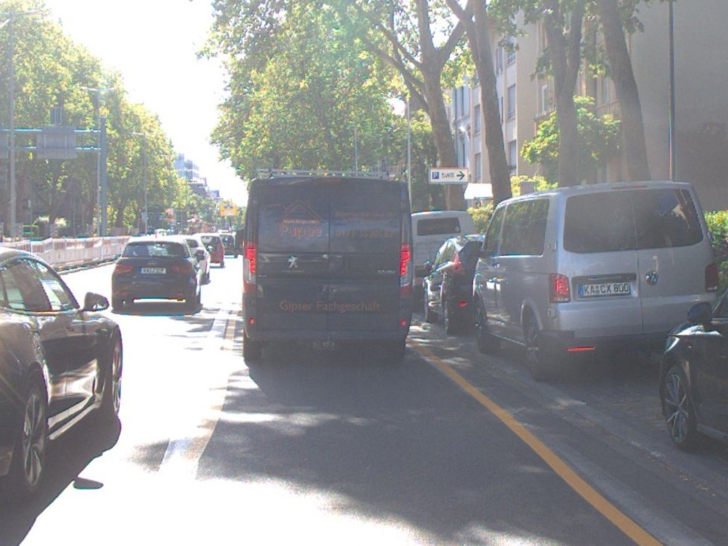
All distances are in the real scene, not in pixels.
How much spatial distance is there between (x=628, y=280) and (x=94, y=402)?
5.45 m

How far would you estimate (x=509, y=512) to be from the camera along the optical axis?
22.1 feet

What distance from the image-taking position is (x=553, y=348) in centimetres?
1189

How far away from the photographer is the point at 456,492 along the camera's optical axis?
7154mm

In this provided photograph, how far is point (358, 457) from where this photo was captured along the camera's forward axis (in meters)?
8.29

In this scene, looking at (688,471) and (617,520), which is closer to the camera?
(617,520)

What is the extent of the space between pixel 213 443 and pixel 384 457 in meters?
1.38

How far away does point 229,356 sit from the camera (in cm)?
1498

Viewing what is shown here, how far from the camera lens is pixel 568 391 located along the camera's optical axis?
11.6 m

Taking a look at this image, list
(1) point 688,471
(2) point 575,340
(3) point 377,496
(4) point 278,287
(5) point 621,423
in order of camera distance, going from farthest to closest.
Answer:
(4) point 278,287, (2) point 575,340, (5) point 621,423, (1) point 688,471, (3) point 377,496

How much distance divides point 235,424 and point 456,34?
92.7ft

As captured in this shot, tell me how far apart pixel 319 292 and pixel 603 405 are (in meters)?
4.23

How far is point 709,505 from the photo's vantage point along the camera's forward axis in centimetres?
689

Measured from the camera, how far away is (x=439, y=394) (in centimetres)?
1163

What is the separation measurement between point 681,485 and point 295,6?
27.3 m

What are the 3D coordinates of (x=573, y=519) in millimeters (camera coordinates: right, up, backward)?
(1145, -1286, -6509)

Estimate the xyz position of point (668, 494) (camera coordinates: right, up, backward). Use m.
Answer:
(1.85, -1.28, -7.17)

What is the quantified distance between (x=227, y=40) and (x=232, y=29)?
341cm

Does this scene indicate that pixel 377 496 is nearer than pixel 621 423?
Yes

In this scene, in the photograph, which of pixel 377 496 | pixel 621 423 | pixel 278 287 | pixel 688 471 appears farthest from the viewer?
pixel 278 287

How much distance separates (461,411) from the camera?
34.2ft

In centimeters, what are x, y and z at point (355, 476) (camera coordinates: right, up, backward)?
(-5, -124, -766)

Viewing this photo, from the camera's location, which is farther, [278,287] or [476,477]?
[278,287]
